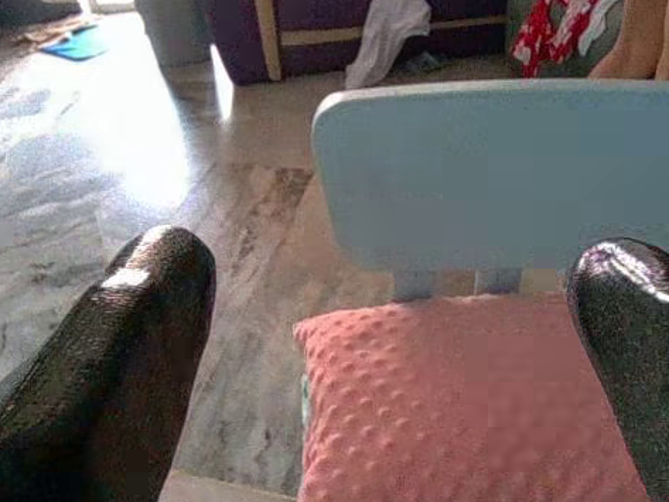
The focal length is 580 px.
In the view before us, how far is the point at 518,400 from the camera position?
18.55 inches

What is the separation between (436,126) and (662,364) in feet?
1.471

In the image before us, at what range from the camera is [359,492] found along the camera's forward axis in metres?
0.453

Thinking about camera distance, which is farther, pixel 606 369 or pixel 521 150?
pixel 521 150

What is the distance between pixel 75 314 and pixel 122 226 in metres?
1.483

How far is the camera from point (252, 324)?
3.884 ft

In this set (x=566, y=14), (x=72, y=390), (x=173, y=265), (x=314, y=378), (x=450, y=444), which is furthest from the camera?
(x=566, y=14)

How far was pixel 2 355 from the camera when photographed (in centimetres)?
117.7

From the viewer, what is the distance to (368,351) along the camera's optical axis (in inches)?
21.35

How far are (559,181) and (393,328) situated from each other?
20.8cm

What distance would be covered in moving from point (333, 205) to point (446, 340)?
0.165 m

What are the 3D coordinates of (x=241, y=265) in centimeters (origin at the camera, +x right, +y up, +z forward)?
(-20.8, -3.2, 132.2)

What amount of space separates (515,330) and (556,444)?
113 mm

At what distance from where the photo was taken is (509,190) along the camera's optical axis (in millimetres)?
533

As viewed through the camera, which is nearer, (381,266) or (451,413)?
(451,413)

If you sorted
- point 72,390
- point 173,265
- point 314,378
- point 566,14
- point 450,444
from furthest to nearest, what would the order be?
point 566,14
point 314,378
point 450,444
point 173,265
point 72,390

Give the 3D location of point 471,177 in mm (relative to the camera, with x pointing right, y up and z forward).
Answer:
(128, 68, 528)

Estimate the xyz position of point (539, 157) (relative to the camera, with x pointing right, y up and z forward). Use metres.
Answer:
(0.187, 0.084, 0.513)

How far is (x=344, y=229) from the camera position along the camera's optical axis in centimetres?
56.9

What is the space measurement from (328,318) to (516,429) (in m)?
0.223

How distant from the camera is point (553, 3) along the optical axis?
144.1cm

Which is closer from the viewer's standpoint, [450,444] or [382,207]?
[450,444]

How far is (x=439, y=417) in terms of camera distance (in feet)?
1.552
